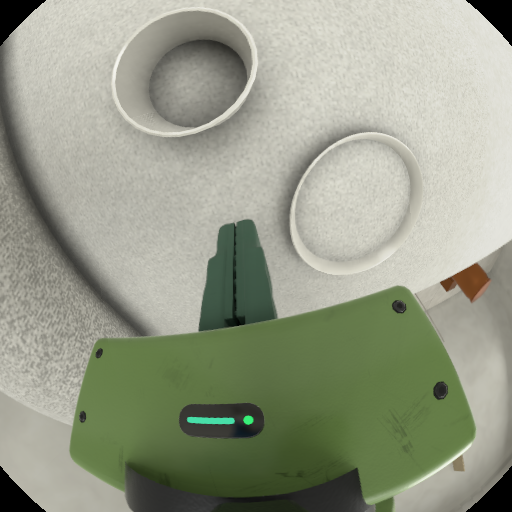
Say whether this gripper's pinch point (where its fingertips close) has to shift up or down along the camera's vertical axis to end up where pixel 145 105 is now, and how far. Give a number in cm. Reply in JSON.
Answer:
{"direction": "up", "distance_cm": 9.3}

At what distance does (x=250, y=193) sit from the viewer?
0.18 metres

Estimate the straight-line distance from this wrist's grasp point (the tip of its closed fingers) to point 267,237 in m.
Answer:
0.08

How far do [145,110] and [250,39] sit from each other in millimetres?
91

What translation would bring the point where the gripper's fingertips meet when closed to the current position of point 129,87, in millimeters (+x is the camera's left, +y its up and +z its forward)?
(75, 91, -62)

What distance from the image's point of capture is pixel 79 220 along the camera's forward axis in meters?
0.17

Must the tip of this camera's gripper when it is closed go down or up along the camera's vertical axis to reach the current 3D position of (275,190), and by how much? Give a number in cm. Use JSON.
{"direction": "up", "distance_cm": 3.8}

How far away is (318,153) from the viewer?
16.3cm

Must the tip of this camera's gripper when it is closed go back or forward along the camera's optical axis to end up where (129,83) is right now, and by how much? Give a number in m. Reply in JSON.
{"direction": "back", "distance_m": 0.064}

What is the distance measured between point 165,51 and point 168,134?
0.309 feet

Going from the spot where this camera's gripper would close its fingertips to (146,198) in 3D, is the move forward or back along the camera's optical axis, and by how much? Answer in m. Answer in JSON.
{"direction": "forward", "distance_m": 0.030}

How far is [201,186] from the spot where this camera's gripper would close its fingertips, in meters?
0.07

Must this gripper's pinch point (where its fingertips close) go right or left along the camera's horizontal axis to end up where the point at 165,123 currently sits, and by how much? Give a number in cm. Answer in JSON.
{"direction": "left", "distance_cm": 6.0}

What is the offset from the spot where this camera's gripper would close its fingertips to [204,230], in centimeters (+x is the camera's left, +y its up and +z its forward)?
(4.3, 0.2, 6.2)

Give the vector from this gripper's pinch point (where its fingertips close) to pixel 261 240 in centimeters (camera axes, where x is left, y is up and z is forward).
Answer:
(-1.8, -0.7, 7.7)

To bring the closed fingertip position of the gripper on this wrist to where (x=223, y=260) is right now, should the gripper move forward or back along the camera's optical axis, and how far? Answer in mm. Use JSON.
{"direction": "back", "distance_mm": 51}

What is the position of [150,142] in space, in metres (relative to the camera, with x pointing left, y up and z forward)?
(0.094, 0.101, 0.140)

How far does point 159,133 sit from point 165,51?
0.09m

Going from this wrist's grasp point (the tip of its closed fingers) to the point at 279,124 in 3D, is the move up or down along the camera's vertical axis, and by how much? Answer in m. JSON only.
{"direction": "up", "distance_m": 0.088}

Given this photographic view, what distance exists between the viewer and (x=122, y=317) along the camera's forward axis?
299 mm
